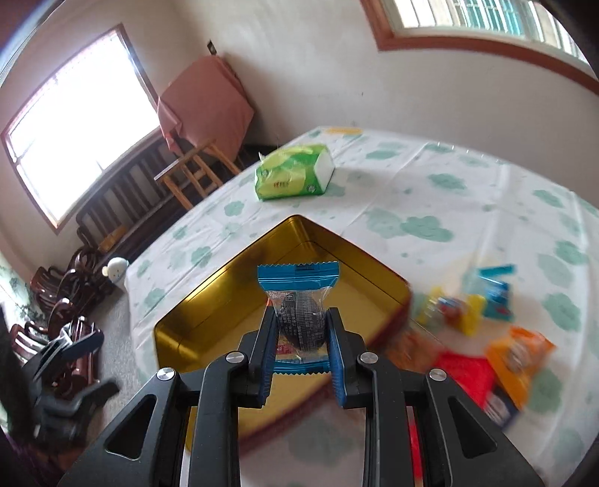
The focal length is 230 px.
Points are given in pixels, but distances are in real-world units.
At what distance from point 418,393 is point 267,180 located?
1.313 ft

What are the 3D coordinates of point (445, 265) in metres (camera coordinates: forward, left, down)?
(0.216, -0.159, 0.013)

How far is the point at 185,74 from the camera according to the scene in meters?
1.471

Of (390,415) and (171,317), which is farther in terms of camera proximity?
(171,317)

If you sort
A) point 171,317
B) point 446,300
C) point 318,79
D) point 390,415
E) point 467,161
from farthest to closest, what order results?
point 318,79 → point 467,161 → point 171,317 → point 446,300 → point 390,415

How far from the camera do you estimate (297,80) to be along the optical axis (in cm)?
132.2

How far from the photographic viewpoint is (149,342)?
0.286 meters

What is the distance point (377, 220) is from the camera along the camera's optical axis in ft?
0.984

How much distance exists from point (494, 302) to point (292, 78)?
1.800 m

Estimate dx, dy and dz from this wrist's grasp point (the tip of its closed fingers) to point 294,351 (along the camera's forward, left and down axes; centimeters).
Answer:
(-2.0, 0.4, 1.3)

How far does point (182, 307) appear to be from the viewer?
24.8 centimetres

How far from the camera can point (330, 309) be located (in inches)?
4.47

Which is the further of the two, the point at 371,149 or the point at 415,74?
the point at 415,74

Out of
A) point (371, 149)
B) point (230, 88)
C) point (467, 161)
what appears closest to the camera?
point (467, 161)

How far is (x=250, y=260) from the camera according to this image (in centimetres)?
27.7

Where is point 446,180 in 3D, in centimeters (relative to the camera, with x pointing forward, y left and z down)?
(30.5, -23.5, -11.9)

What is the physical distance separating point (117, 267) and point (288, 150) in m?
1.772

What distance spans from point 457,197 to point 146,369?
52.0 cm

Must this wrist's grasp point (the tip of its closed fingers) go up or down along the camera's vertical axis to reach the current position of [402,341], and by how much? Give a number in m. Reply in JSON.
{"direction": "down", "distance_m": 0.037}

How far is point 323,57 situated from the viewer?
1.023 m

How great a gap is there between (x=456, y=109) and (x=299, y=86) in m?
1.117

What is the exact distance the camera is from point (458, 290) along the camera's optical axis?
0.193m

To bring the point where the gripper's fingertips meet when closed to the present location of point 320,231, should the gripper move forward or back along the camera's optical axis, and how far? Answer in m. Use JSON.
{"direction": "forward", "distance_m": 0.128}

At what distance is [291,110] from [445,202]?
1.748 meters

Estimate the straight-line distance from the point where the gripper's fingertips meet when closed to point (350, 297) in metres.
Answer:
0.120

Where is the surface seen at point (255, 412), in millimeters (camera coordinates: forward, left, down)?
(183, 43, 154)
